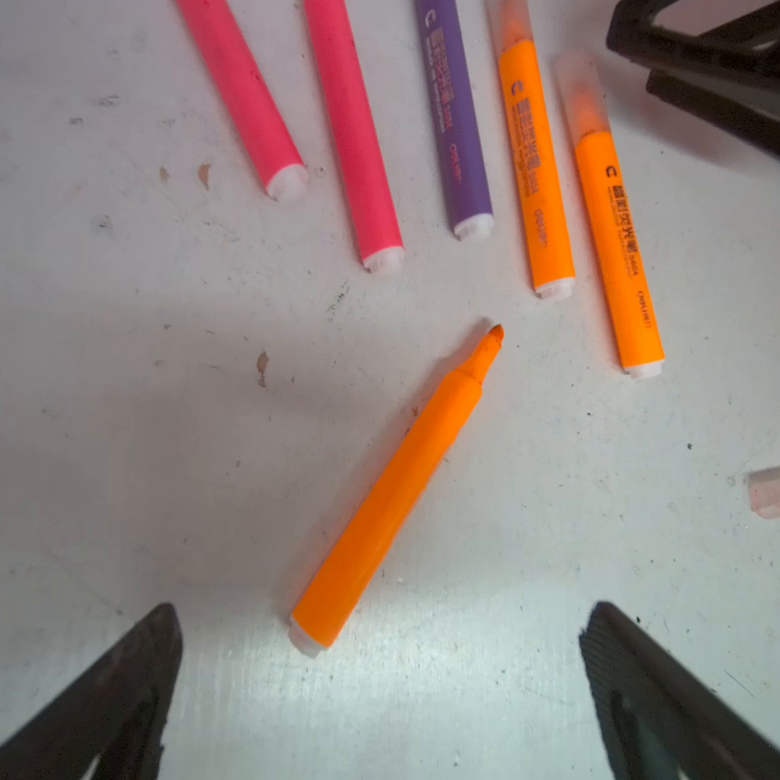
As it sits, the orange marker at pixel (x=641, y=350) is 1.5 centimeters tall.
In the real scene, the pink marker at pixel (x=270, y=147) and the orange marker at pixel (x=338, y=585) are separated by 13.1 centimeters, point to point.
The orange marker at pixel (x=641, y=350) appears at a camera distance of 17.8 centimeters.
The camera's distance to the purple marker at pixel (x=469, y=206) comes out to 16.2 centimeters.
